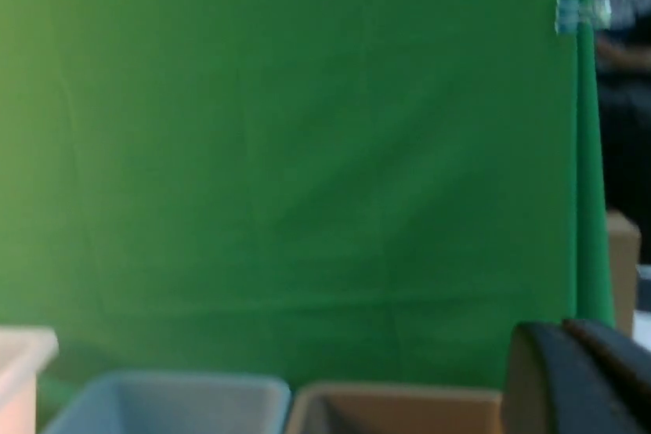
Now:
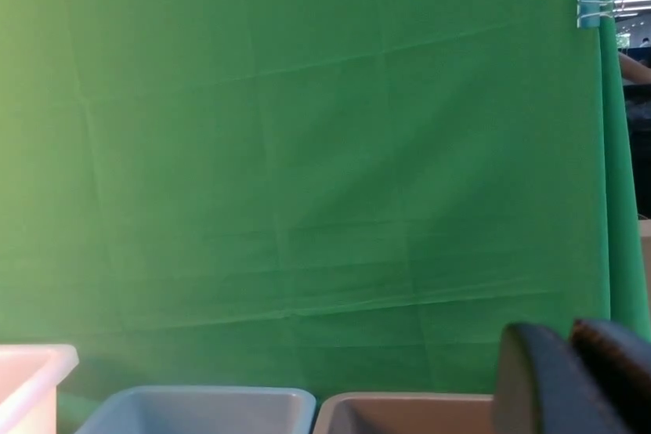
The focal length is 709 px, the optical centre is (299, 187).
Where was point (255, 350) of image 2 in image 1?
[232, 338]
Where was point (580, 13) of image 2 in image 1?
[559, 17]
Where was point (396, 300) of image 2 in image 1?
[371, 294]
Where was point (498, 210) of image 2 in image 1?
[473, 210]
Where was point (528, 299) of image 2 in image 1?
[498, 296]
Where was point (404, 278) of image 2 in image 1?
[379, 273]
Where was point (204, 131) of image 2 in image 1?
[186, 123]
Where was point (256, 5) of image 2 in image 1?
[240, 0]
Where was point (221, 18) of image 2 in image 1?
[204, 12]
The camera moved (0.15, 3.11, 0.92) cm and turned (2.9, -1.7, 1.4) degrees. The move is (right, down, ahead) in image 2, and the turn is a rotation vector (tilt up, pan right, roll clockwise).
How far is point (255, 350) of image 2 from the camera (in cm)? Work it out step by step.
Match in image 1: (232, 338)
Lens distortion: small
Without the rotation = (232, 338) rotated by (-2.9, 1.7, -1.4) degrees = (257, 377)
Parallax in y = 377 - 350 = 27 px
Pixels from centre = 377 - 187 = 190 px
Depth = (focal length · move down - pixels from centre · move ahead) / parallax = (709 · 3.11 - 190 · 0.92) / 27 = (2204.99 - 174.8) / 27 = 2030.19 / 27 = 75.2 cm
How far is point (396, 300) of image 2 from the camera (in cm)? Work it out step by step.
Match in image 1: (371, 294)
Lens distortion: small
Without the rotation = (371, 294) rotated by (-2.9, 1.7, -1.4) degrees = (396, 329)
Parallax in y = 329 - 300 = 29 px
Pixels from centre = 329 - 187 = 142 px
Depth = (focal length · move down - pixels from centre · move ahead) / parallax = (709 · 3.11 - 142 · 0.92) / 29 = (2204.99 - 130.64) / 29 = 2074.35 / 29 = 71.5 cm
